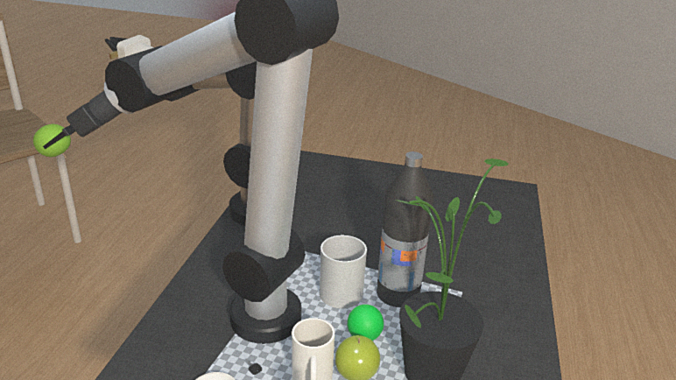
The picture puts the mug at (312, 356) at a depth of 923 millimeters.
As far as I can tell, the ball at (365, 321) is 1042 millimeters from the camera.
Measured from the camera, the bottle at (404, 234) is 1079 millimeters away.
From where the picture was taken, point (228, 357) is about 1036 millimeters away.
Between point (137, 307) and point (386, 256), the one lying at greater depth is point (137, 307).
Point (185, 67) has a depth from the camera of 968 millimeters.
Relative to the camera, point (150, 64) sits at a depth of 1040 millimeters.
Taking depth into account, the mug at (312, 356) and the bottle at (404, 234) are 285 millimeters apart.
